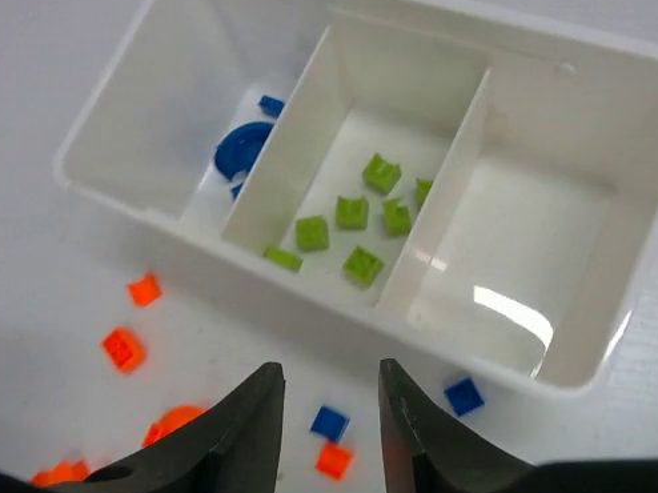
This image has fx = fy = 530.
If the blue lego seen at (462,393) were slid sideways to the nearer side edge of the photo, which edge would it reach, right or left?
Right
If the blue lego seen at (462,393) and the lime green brick seen at (362,265) traded places, would the lime green brick seen at (362,265) then be on the left or right of the blue lego seen at (462,393) in the photo?
Right
When handing tools across in bottom-to-top image order, which of the lime green brick seen at (362,265) or the blue lego seen at (462,393) passes over last?
The lime green brick
